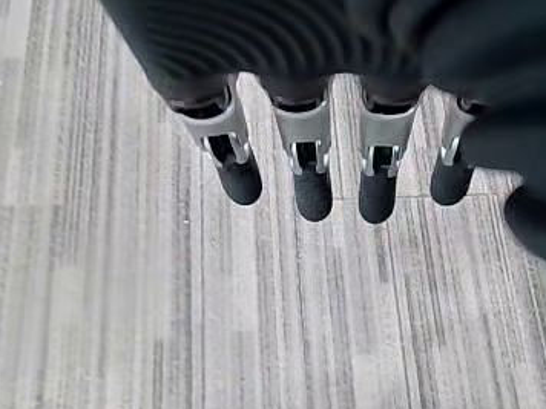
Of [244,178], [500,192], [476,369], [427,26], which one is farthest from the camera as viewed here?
[500,192]

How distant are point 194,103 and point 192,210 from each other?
500 mm

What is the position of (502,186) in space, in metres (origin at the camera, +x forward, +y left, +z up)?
(0.668, -0.335, 0.029)

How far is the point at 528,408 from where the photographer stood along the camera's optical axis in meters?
0.532

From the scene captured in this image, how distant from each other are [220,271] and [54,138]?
0.282 m

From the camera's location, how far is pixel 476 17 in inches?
3.04

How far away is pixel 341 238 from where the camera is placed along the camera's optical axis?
25.02 inches

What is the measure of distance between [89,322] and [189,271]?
0.411 ft

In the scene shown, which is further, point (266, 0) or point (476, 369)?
point (476, 369)

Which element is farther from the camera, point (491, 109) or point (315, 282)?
point (315, 282)

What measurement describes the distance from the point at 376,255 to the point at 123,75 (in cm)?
43.2

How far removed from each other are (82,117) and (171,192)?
16.1cm

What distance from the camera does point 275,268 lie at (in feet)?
2.025

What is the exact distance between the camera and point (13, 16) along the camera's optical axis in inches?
30.74

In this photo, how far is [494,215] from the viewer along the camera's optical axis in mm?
648

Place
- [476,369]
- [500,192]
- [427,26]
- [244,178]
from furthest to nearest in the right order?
[500,192]
[476,369]
[244,178]
[427,26]

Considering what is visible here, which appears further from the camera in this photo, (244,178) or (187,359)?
(187,359)

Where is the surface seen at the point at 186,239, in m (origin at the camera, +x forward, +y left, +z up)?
(0.636, 0.109, -0.048)

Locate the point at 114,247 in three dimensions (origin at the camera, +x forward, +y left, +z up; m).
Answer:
(0.632, 0.194, -0.057)

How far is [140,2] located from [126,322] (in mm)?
530

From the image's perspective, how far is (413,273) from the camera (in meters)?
0.613

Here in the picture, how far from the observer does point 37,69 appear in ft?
2.440

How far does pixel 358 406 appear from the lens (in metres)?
0.540
